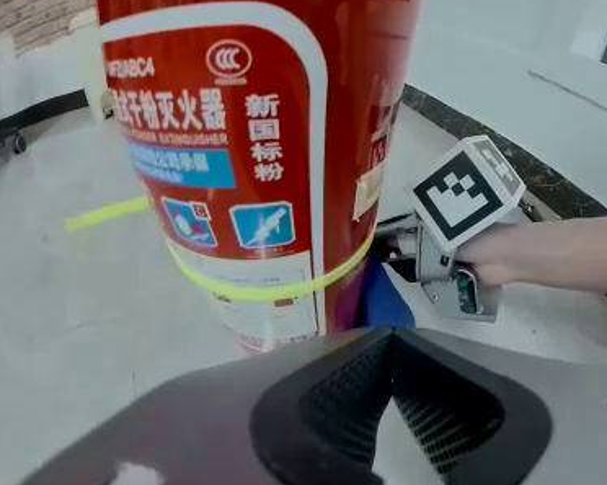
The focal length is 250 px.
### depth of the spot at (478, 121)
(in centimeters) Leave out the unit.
57.5

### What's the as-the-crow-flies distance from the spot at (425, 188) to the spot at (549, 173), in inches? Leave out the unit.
22.9

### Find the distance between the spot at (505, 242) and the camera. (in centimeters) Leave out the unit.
15.6

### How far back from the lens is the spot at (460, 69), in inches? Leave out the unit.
22.9

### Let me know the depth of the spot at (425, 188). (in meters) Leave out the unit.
0.165

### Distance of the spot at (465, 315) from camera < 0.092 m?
Nope.

